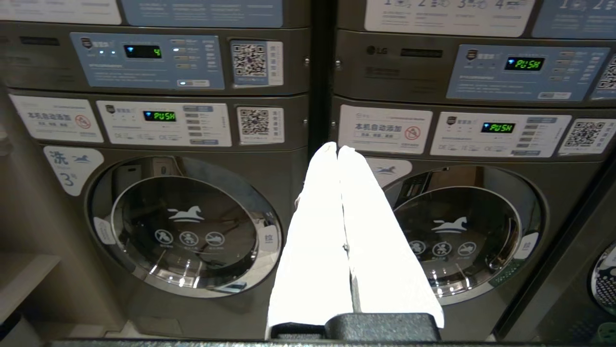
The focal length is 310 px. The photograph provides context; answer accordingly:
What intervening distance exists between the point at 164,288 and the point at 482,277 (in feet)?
3.287

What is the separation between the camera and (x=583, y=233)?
86.0cm

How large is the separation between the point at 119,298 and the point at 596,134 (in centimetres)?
144.5

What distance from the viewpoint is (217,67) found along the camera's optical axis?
0.623 meters

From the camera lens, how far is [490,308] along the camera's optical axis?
1057 millimetres

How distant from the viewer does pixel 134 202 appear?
2.791 feet

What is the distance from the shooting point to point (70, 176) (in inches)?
30.87

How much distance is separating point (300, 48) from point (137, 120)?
1.263 feet

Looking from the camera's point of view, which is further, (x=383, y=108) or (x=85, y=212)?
(x=85, y=212)

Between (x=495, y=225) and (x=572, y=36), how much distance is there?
0.486 meters

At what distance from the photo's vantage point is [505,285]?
0.986 m

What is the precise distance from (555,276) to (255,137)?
3.285 ft

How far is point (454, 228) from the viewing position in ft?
2.829

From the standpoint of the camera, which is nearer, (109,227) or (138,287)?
(109,227)

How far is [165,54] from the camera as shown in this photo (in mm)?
605

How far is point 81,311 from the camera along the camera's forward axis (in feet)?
3.774

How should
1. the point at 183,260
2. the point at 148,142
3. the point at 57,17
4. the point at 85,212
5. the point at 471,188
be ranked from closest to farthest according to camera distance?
the point at 57,17
the point at 148,142
the point at 471,188
the point at 85,212
the point at 183,260

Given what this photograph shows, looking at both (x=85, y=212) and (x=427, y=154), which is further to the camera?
(x=85, y=212)

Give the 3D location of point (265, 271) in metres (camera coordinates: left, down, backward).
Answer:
(0.126, 0.292, -0.976)

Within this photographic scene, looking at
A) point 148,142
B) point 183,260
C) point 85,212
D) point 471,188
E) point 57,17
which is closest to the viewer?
point 57,17

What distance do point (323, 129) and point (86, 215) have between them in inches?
27.14

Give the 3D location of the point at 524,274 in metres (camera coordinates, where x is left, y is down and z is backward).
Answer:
(-0.681, 0.304, -0.969)

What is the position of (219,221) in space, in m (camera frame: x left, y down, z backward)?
(0.241, 0.123, -0.878)
